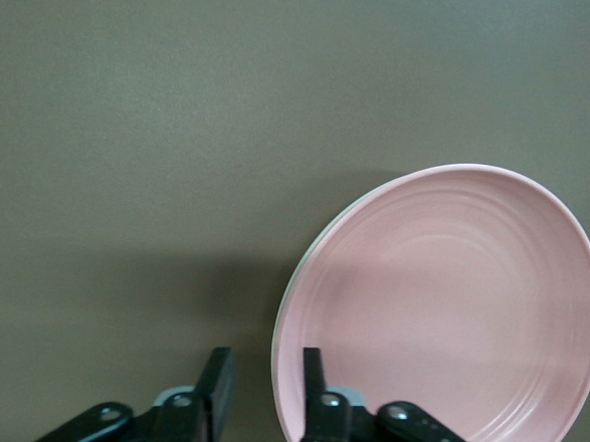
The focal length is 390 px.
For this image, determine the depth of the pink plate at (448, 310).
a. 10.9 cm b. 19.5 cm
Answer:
b
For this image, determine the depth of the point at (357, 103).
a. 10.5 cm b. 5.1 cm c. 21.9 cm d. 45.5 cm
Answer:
c
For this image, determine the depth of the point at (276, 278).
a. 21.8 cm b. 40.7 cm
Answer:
a
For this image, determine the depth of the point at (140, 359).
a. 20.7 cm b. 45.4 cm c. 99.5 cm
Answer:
a
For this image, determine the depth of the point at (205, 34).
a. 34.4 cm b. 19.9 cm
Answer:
b
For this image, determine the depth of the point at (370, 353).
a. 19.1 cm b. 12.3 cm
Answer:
a
